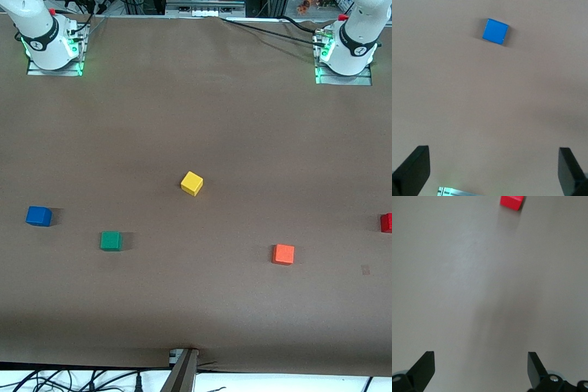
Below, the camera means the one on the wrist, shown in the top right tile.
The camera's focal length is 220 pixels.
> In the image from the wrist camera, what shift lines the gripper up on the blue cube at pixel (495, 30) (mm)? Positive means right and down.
(-22, -116)
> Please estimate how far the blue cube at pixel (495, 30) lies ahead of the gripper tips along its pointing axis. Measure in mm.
376
